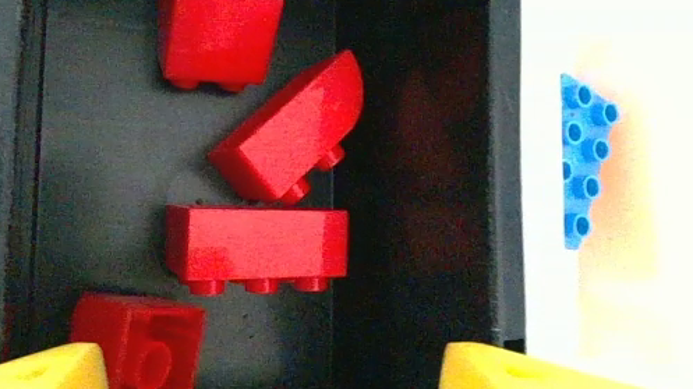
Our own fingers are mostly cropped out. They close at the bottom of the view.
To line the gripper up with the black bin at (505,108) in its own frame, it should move 0.055m to the right and 0.028m up.
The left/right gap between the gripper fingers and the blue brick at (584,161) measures 0.123m to the right.
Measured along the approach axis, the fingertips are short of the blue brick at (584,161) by 0.123m.
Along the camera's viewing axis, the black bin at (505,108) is 0.128m out.
